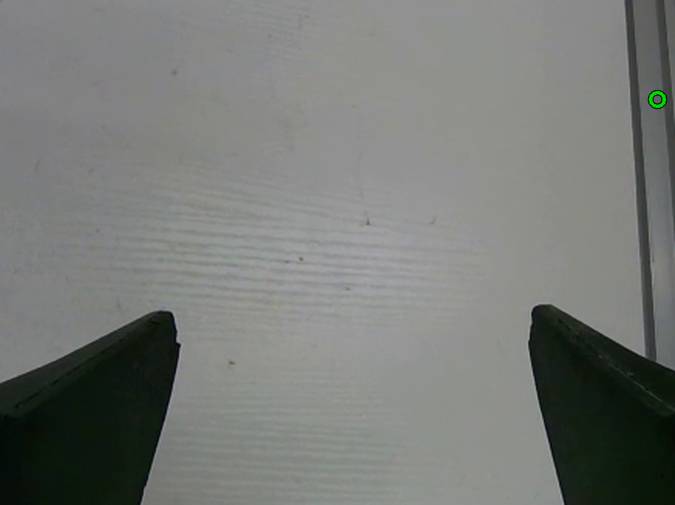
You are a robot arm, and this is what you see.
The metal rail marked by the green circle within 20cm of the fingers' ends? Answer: No
